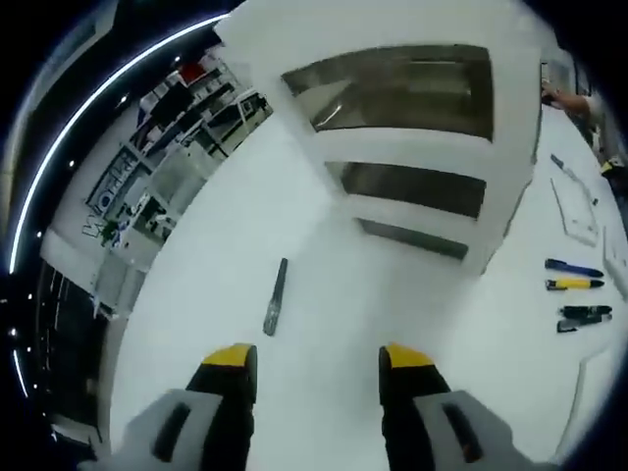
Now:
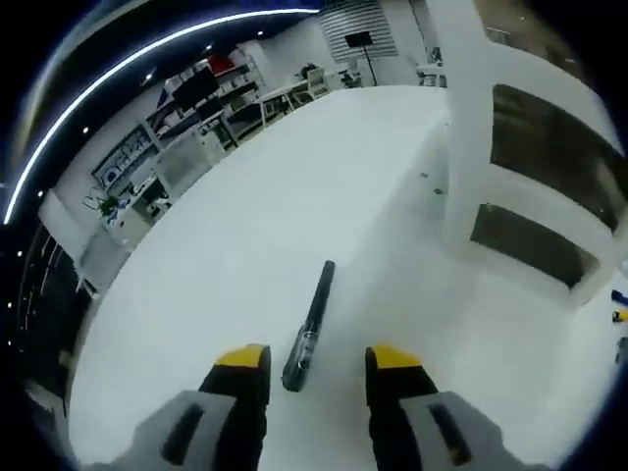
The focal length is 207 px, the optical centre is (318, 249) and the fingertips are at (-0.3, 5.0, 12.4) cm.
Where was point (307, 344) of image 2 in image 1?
[271, 316]
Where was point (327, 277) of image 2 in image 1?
[283, 270]
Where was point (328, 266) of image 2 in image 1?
[283, 262]
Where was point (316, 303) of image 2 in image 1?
[277, 290]
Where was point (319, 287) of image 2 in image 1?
[278, 278]
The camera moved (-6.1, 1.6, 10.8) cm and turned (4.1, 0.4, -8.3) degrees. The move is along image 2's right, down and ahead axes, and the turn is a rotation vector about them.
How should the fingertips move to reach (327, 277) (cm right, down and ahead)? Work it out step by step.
In image 1: (283, 270)
Lens distortion: small
With the camera's turn undone = (283, 270) rotated by (-4.1, -0.4, 8.3) degrees = (277, 280)
Shift in x = 277 − 327 = -50 px
Pixels from centre = 277 − 318 = -41 px
Depth = (focal length × move right − pixels from centre × move ahead) ÷ shift = (207 × (-6.1) − (-41) × 10.8) ÷ (-50) = (-1262.7 − (-442.8)) ÷ (-50) = -819.9 ÷ (-50) = 16.4 cm
Right of the camera = (x − centre x) × depth ÷ focal length = (327 − 318) × 16.4 ÷ 207 = 0.7 cm
Down from the camera = (y − centre y) × depth ÷ focal length = (277 − 249) × 16.4 ÷ 207 = 2.2 cm
Offset = (right, down, depth) − fingertips = (0.7, 2.2, 16.4) − (-0.3, 5.0, 12.4) = (1.0, -2.8, 4.0) cm
If I closed now, would that point be between the fingertips? no
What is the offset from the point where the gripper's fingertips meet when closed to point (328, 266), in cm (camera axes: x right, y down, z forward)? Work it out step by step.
In image 1: (283, 262)
Lens distortion: small
With the camera's turn undone = (283, 262) rotated by (-4.1, -0.4, 8.3) degrees = (279, 272)
Shift in x = 279 − 328 = -49 px
Pixels from centre = 279 − 318 = -39 px
Depth = (focal length × move right − pixels from centre × move ahead) ÷ shift = (207 × (-6.1) − (-39) × 10.8) ÷ (-49) = (-1262.7 − (-421.2)) ÷ (-49) = -841.5 ÷ (-49) = 17.2 cm
Right of the camera = (x − centre x) × depth ÷ focal length = (328 − 318) × 17.2 ÷ 207 = 0.8 cm
Down from the camera = (y − centre y) × depth ÷ focal length = (266 − 249) × 17.2 ÷ 207 = 1.4 cm
Offset = (right, down, depth) − fingertips = (0.8, 1.4, 17.2) − (-0.3, 5.0, 12.4) = (1.1, -3.6, 4.8) cm
If I closed now, would that point be between the fingertips? no
